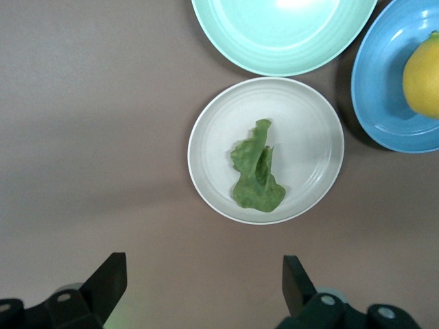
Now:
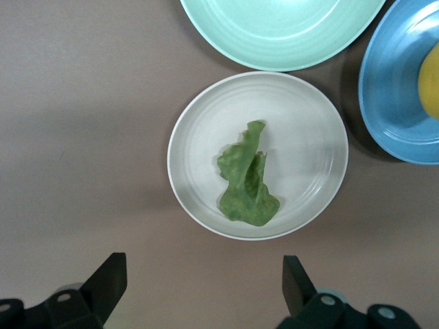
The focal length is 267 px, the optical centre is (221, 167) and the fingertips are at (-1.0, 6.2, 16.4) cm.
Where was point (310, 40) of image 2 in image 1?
[308, 49]
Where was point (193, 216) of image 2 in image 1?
[209, 204]
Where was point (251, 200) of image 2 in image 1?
[261, 188]
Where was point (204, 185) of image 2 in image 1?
[219, 176]
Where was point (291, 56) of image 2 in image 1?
[293, 63]
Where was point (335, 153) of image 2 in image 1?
[333, 146]
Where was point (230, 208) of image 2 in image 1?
[242, 195]
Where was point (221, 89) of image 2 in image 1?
[233, 93]
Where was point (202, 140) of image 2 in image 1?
[217, 137]
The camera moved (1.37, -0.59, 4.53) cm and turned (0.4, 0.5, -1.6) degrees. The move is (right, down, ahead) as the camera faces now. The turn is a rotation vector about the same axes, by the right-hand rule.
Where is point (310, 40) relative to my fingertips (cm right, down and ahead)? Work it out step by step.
Same point in image 1: (308, 49)
Lens distortion: small
Without the rotation = (308, 49) rotated by (-0.4, -0.5, 1.6) degrees = (308, 54)
Parallax in y = 54 - 40 = 14 px
Pixels from centre = 54 - 167 = -113 px
Depth = (focal length × move down - pixels from centre × move ahead) / parallax = (267 × (-0.59) - (-113) × 4.53) / 14 = (-157.53 - (-511.89)) / 14 = 354.36 / 14 = 25.3 cm
Right of the camera = (x - centre x) × depth / focal length = (310 - 221) × 25.3 / 267 = 8.4 cm
Down from the camera = (y - centre y) × depth / focal length = (40 - 167) × 25.3 / 267 = -12.0 cm
From the fingertips = (right, down, depth) - fingertips = (8.4, -12.0, 25.3) - (-1.0, 6.2, 16.4) = (9.4, -18.2, 8.9) cm
Is that point where the fingertips would close? no
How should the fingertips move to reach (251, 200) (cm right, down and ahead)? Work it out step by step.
Same point in image 1: (261, 188)
Lens distortion: small
Without the rotation = (261, 188) rotated by (-0.4, -0.5, 1.6) degrees = (258, 191)
Parallax in y = 191 - 200 = -9 px, too small to triangulate
Depth ≈ 28.5 cm
Right of the camera = (x - centre x) × depth / focal length = (251 - 221) × 28.5 / 267 = 3.2 cm
Down from the camera = (y - centre y) × depth / focal length = (200 - 167) × 28.5 / 267 = 3.5 cm
From the fingertips = (right, down, depth) - fingertips = (3.2, 3.5, 28.5) - (-1.0, 6.2, 16.4) = (4.2, -2.7, 12.1) cm
Is that point where the fingertips would close? no
